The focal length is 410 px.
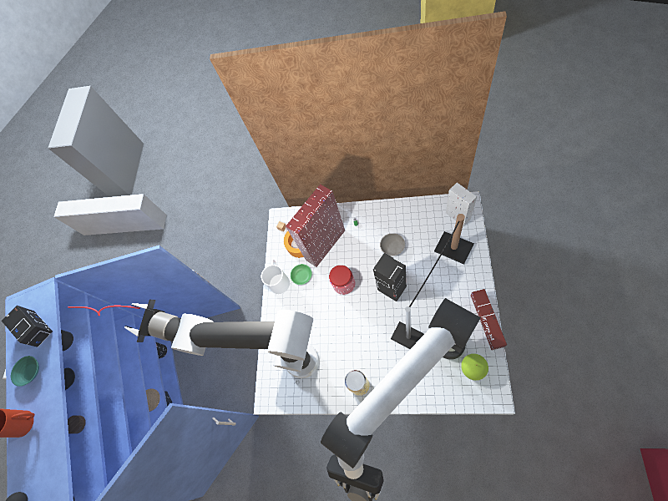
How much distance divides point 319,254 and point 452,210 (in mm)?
514

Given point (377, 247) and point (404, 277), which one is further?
point (377, 247)

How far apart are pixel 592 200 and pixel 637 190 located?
22.9 centimetres

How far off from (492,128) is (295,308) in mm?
1710

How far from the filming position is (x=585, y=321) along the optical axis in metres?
1.941

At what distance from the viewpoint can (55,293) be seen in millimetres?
1532

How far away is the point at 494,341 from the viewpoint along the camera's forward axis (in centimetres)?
132.2

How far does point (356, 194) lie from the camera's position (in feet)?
6.430

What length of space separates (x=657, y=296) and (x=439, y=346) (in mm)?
1699

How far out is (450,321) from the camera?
2.734 ft

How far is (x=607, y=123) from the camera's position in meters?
2.342

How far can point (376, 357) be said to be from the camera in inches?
55.26

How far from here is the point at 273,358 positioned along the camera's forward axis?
146.2 cm

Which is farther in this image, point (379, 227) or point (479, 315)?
point (379, 227)

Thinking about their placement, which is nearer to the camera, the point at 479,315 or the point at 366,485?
the point at 366,485

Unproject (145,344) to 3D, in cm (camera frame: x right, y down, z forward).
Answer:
(-94.6, 47.2, 208.2)

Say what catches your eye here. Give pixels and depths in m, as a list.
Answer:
- bowl (301, 274): 1.571 m
- box (316, 225): 1.394 m
- cylinder (357, 494): 0.952 m

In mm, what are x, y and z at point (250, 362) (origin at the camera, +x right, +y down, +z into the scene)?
(-432, 578, 2133)
